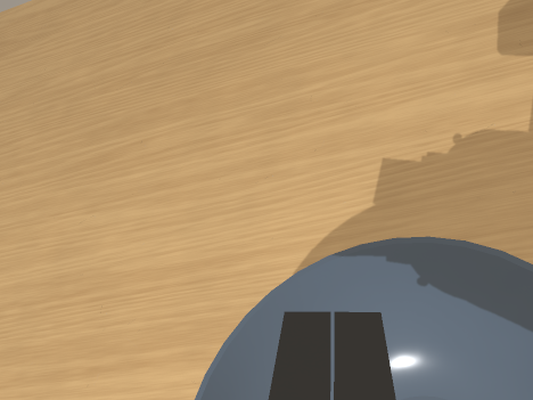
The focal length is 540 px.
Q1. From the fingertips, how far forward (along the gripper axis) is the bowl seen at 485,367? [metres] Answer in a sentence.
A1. Looking down the gripper's axis, the fingertips are behind the bowl seen at 485,367 by 0.098 m.

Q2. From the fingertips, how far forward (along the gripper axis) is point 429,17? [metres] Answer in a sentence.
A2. Looking down the gripper's axis, the fingertips are behind point 429,17 by 0.330 m.

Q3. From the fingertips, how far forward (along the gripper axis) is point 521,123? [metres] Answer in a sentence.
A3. Looking down the gripper's axis, the fingertips are behind point 521,123 by 0.222 m.

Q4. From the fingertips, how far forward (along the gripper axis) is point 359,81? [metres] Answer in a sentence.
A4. Looking down the gripper's axis, the fingertips are behind point 359,81 by 0.301 m.

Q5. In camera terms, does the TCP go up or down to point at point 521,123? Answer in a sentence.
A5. To line up on point 521,123, the camera view shows the gripper should go up.

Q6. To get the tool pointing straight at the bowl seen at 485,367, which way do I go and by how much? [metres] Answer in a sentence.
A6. The alignment correction needed for the bowl seen at 485,367 in the gripper's own frame is 0.073 m to the right and 0.070 m down.

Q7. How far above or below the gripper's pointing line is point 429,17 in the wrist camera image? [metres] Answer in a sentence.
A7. In the gripper's frame, point 429,17 sits relative to its pointing line, up or down, at 0.092 m up.

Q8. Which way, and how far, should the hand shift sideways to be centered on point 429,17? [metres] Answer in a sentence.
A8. Centering the tool tip on point 429,17 calls for a sideways translation of 0.074 m to the right.

